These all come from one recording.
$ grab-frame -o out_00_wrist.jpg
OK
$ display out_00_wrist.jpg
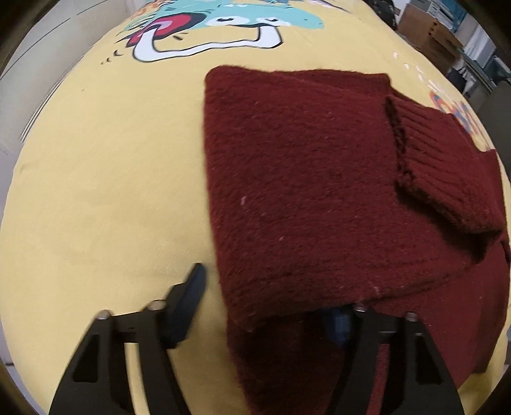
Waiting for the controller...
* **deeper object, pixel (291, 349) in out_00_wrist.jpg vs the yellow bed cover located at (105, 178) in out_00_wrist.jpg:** yellow bed cover located at (105, 178) in out_00_wrist.jpg
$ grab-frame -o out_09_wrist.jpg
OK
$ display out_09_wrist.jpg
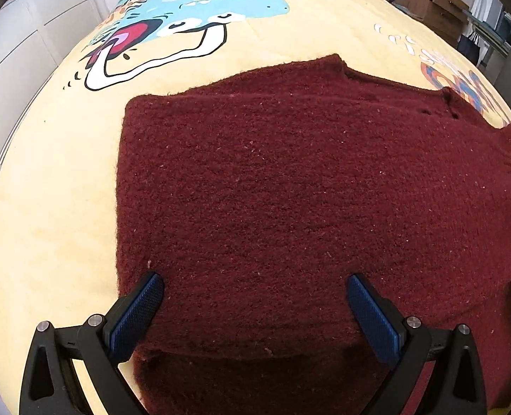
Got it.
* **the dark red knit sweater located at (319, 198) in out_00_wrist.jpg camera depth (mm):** 95
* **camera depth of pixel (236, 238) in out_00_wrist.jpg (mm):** 88
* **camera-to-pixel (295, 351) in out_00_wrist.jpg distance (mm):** 83
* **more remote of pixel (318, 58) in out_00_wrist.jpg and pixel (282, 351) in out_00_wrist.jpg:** pixel (318, 58) in out_00_wrist.jpg
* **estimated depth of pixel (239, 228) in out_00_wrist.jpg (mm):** 89
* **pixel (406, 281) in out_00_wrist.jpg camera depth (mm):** 82
